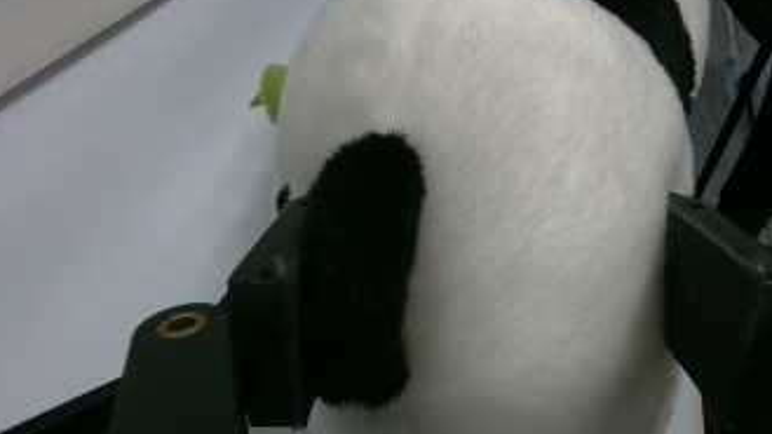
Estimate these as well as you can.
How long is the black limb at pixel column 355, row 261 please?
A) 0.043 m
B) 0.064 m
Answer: A
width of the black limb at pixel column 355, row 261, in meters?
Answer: 0.017 m
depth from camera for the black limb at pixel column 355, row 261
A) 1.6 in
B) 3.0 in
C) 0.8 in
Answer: B
